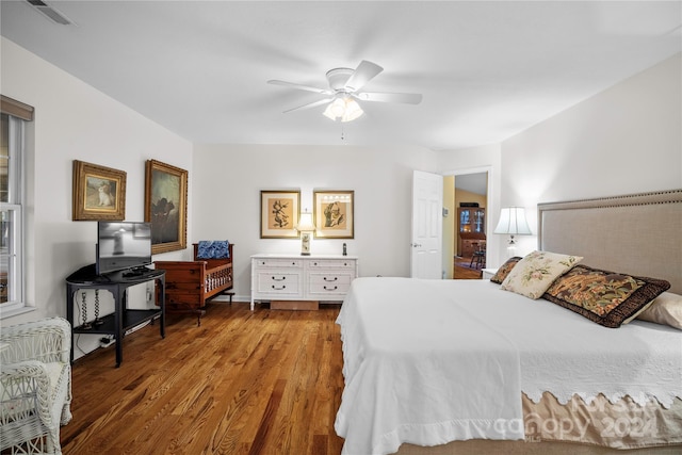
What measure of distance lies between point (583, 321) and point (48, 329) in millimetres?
3207

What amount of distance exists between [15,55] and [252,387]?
296cm

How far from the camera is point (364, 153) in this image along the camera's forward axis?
5.04 m

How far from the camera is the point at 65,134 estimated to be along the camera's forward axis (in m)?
2.67

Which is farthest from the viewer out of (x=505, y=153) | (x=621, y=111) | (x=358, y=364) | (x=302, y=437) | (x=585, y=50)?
(x=505, y=153)

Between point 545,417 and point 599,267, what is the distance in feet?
6.01

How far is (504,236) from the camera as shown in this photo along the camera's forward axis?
14.3ft

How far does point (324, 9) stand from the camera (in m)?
1.80

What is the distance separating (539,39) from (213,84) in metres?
2.59

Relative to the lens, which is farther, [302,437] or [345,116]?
[345,116]

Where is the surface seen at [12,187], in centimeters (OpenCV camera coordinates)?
(-249, -31, 236)

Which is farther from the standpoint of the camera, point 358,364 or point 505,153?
point 505,153

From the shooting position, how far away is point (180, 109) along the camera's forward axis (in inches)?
137

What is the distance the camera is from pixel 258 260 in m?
4.60

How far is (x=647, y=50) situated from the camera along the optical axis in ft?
7.16

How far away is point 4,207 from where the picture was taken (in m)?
2.29

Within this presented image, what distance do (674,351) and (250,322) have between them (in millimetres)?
3739

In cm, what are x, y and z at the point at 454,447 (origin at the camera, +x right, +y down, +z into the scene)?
(53, 103, 146)

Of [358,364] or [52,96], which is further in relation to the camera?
[52,96]

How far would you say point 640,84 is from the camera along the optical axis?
2467mm

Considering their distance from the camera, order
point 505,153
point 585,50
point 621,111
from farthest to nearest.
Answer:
point 505,153, point 621,111, point 585,50

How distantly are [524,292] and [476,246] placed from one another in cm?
868

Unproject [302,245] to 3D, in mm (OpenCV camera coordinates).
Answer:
(-606, 282, 4844)
